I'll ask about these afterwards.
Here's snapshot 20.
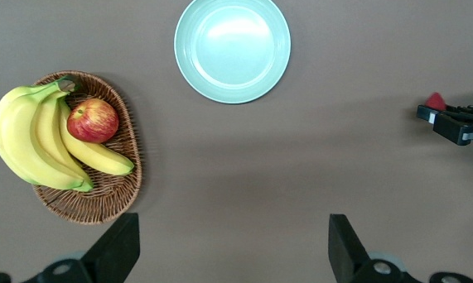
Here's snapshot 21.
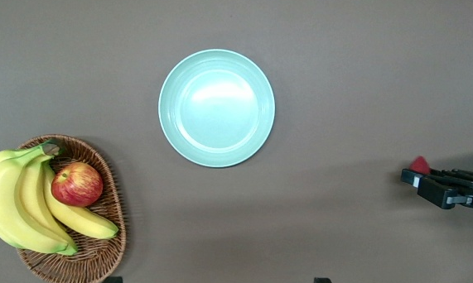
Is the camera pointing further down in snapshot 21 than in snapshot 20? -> no
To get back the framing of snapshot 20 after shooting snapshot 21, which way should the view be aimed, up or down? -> down
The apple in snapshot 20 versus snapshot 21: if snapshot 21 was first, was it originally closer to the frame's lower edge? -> yes
